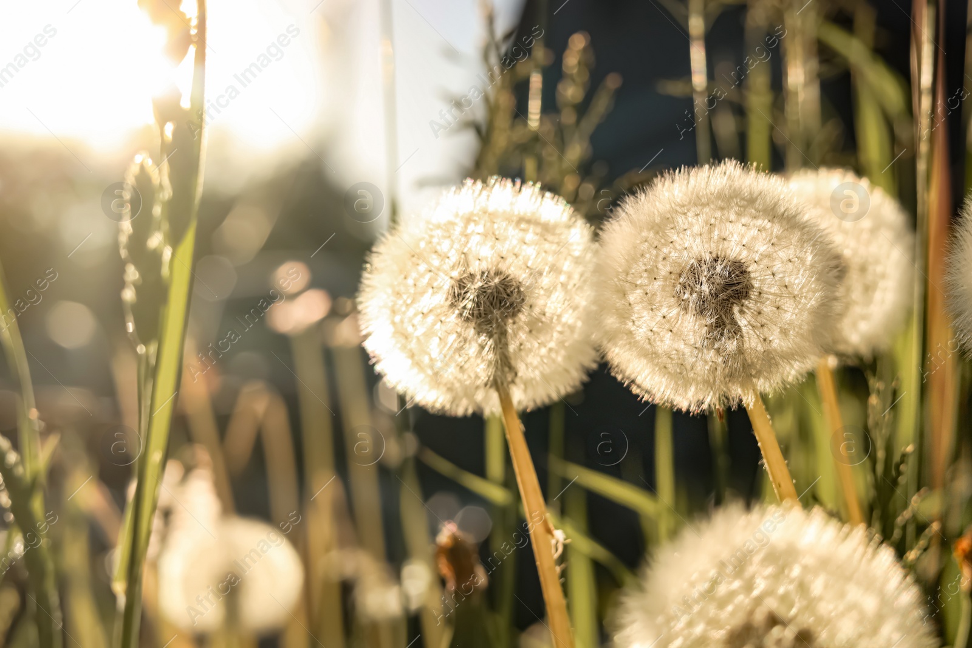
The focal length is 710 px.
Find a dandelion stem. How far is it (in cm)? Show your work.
Pixel: (836, 430)
Edges: (821, 359), (855, 524)
Span in the image = sqrt((855 - 821)^2 + (524 - 359)^2) = 168 px
Physical span ≈ 3.5 cm
Distance from the camera = focal length * physical span / span in the image = 710 * 3.5 / 168 = 14.8 cm
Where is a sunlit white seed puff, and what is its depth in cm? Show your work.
Pixel: (715, 288)
Edges: (610, 362), (811, 218)
Span in the image = sqrt((811 - 610)^2 + (362 - 218)^2) = 247 px
Physical span ≈ 4.5 cm
Distance from the camera = focal length * physical span / span in the image = 710 * 4.5 / 247 = 12.9 cm
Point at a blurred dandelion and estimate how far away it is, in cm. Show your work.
Pixel: (863, 255)
Edges: (840, 170), (889, 345)
Span in the image = sqrt((889 - 840)^2 + (345 - 170)^2) = 182 px
Physical span ≈ 4.1 cm
Distance from the camera = focal length * physical span / span in the image = 710 * 4.1 / 182 = 16.0 cm
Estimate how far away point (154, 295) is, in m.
0.11
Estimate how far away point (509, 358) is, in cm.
14.2
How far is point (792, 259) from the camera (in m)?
0.13
